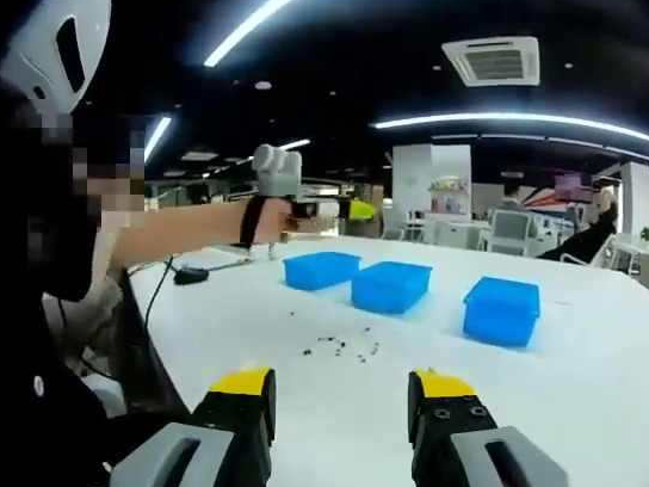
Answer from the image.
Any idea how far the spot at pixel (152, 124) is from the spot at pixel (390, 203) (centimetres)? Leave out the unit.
456.5
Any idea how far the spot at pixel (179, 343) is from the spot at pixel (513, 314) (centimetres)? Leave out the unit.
47.0
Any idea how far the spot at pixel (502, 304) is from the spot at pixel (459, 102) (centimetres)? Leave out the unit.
351.3
